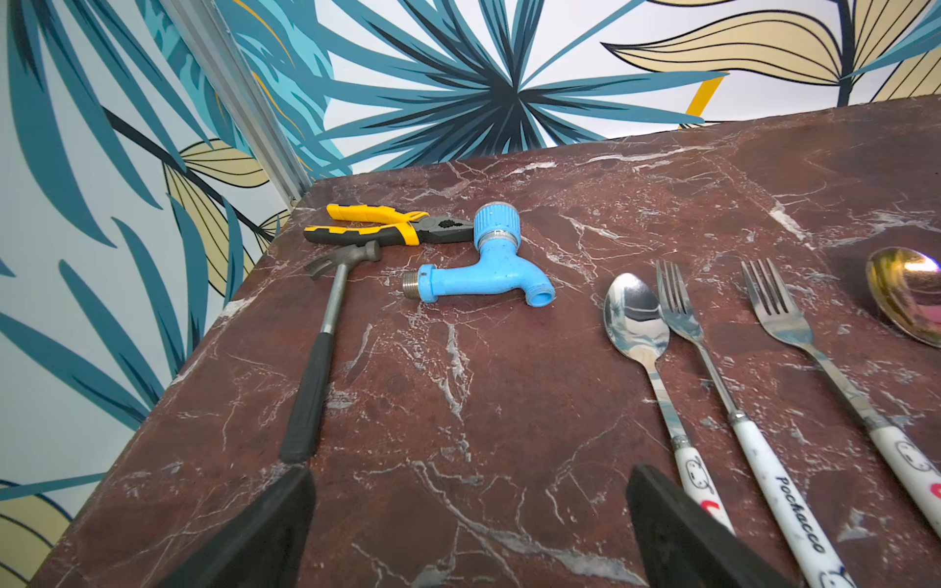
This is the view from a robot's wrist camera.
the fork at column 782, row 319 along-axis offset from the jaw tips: 106 mm
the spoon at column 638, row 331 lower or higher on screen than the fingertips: higher
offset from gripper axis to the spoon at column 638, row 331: 100 mm to the right, then 20 mm down
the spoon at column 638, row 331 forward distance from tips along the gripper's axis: 103 mm
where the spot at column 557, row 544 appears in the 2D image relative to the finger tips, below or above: below
